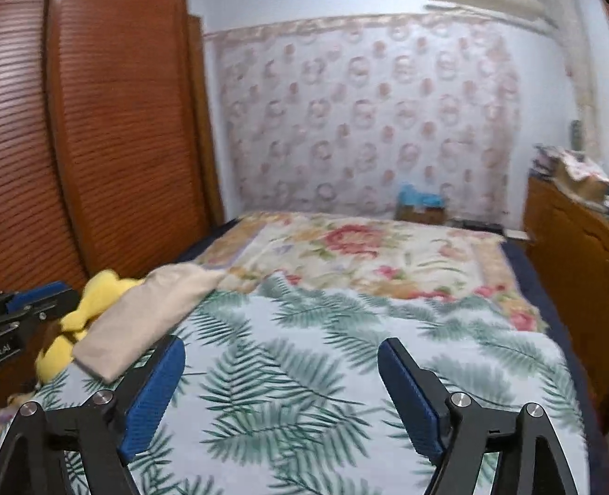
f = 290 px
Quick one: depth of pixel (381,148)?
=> 1835 mm
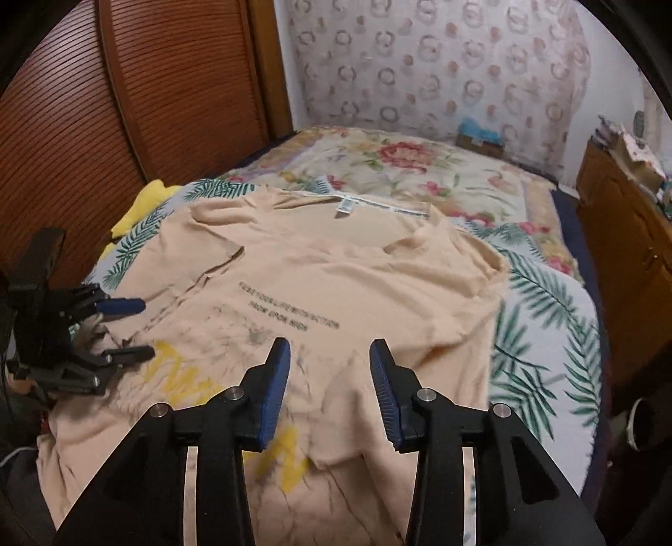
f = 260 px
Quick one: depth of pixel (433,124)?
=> 1495 mm
